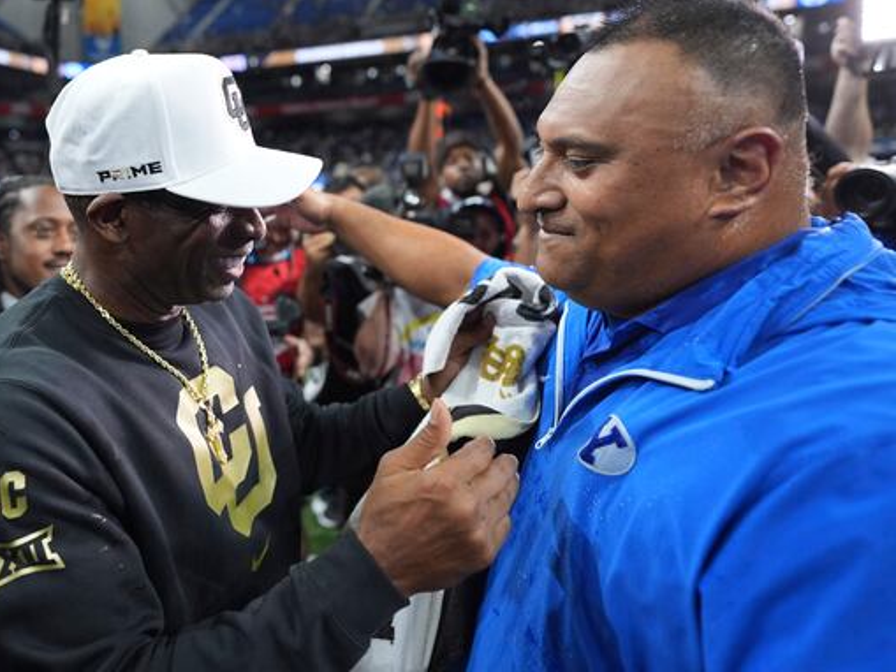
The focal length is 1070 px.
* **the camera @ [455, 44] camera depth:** 86.3 in.
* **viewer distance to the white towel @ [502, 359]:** 43.1 in.
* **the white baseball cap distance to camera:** 38.5 in.
